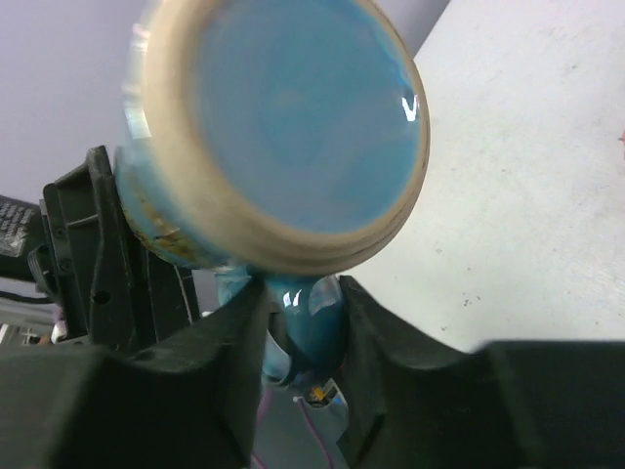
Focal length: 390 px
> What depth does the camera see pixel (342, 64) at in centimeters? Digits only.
9.5
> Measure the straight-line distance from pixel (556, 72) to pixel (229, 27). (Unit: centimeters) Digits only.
52.8
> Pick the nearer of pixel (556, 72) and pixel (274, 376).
pixel (274, 376)
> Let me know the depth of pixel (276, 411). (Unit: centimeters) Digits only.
64.3
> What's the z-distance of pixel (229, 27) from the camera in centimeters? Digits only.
8.8
